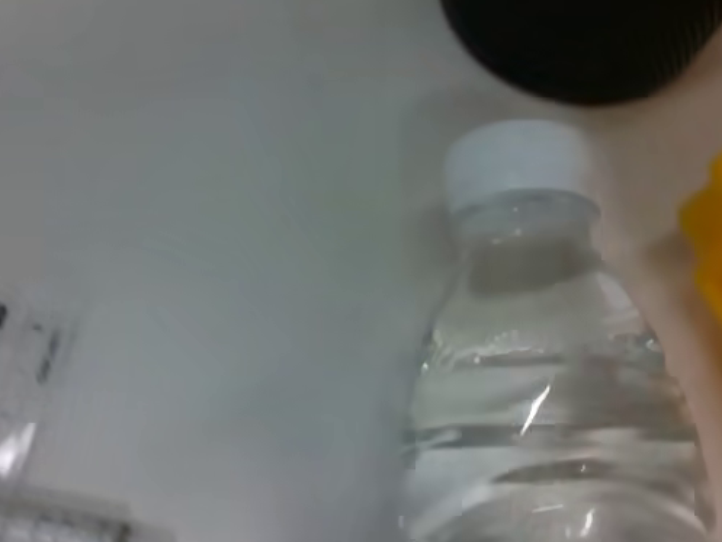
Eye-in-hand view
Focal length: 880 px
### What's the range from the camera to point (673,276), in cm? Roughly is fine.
23 centimeters

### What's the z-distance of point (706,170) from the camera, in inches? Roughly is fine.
9 inches

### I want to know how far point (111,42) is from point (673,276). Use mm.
161 millimeters

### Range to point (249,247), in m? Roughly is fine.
0.22 meters

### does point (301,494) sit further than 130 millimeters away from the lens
yes

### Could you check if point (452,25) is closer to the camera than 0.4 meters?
yes

